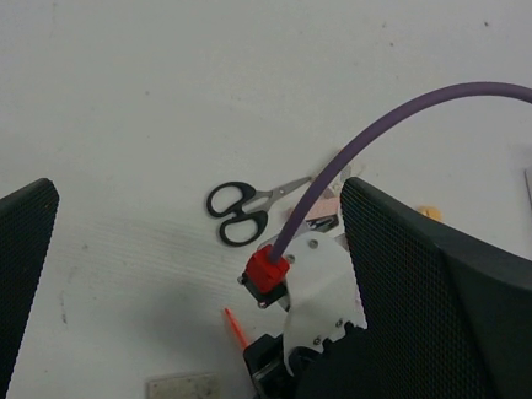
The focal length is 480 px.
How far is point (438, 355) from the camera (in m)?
0.09
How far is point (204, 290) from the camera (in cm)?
40.4
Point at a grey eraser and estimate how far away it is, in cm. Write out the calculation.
Pixel: (179, 391)
Edge pixels: (146, 395), (218, 387)
Apparent size = sqrt((218 - 146)**2 + (395 - 387)**2) = 72 px
Actual size ~ 5.6 cm
Depth = focal length * actual size / apparent size = 480 * 5.6 / 72 = 37.3 cm
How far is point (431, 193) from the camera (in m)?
0.53
